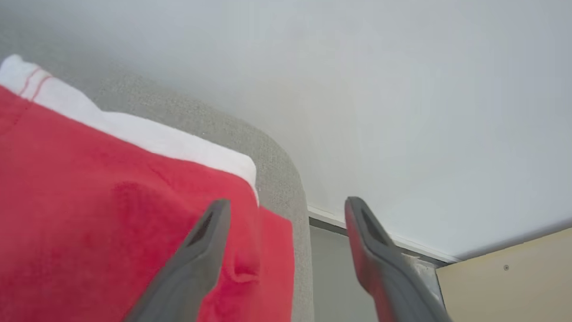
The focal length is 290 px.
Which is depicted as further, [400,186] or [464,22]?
[400,186]

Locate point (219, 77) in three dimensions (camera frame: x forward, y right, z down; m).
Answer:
(0.396, -0.085, -0.107)

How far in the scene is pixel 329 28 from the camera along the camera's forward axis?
1.149 ft

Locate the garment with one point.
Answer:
(67,229)

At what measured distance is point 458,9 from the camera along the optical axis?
327mm

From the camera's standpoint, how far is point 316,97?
0.415 m

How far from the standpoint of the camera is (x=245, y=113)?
17.06 inches

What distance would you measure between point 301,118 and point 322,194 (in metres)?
0.179

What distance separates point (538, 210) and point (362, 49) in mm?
514

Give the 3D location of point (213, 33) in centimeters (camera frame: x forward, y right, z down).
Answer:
(35.9, -8.3, -14.6)

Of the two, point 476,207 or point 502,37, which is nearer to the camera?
point 502,37

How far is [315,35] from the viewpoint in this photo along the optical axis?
0.357 metres

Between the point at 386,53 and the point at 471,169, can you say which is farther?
the point at 471,169

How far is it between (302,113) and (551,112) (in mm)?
357

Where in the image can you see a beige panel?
[568, 294]

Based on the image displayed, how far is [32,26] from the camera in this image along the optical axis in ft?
1.147

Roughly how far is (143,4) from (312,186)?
36.0 cm

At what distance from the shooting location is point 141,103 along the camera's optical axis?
0.261m

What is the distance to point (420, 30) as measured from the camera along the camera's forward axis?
34.7cm
